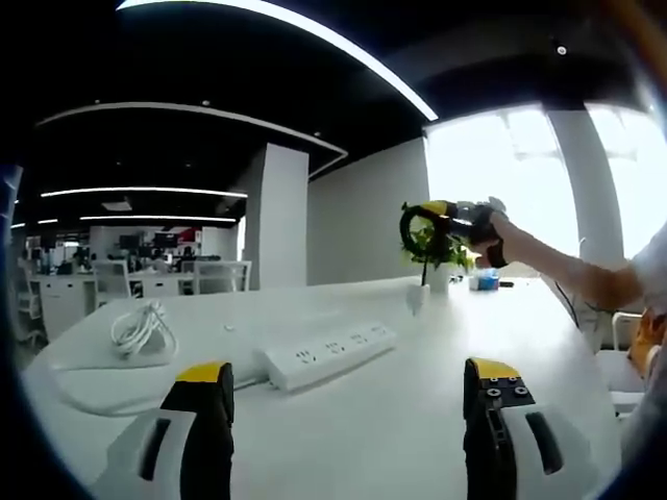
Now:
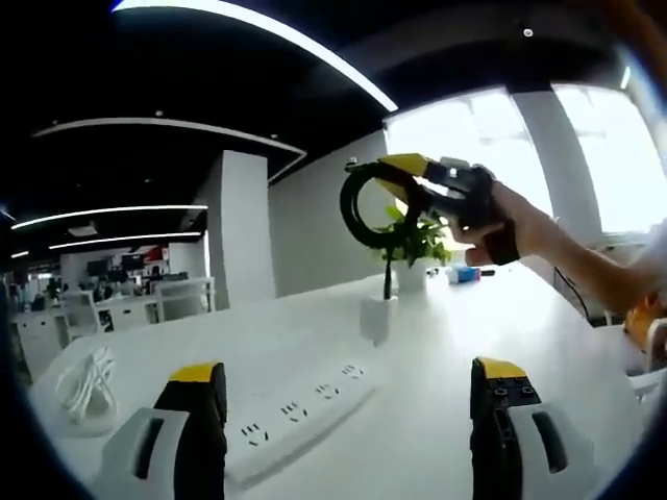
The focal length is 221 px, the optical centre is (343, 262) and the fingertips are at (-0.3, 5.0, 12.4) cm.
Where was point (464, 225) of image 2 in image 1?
[473, 241]
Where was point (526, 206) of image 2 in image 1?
[513, 228]
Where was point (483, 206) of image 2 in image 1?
[484, 229]
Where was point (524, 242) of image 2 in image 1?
[509, 252]
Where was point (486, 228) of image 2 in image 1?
[487, 243]
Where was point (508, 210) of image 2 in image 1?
[500, 231]
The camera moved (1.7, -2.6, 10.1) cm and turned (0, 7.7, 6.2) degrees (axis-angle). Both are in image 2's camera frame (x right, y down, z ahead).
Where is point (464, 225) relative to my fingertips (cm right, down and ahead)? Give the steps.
Same point in image 1: (473, 241)
Lens distortion: too large to triangulate
Depth by eye ≈ 22.7 cm
Right of the camera ≈ 14.1 cm
Down from the camera ≈ -4.3 cm
Offset = (right, down, depth) - fingertips = (14.1, -4.3, 22.7) - (-0.3, 5.0, 12.4) = (14.4, -9.3, 10.3) cm
Would the fingertips close on that exact spot? no
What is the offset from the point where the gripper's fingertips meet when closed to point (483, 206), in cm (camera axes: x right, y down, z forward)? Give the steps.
Same point in image 1: (484, 229)
Lens distortion: too large to triangulate
Depth by eye ≈ 19.9 cm
Right of the camera ≈ 15.1 cm
Down from the camera ≈ -6.1 cm
Offset = (right, down, depth) - fingertips = (15.1, -6.1, 19.9) - (-0.3, 5.0, 12.4) = (15.4, -11.1, 7.5) cm
Would the fingertips close on that exact spot? no
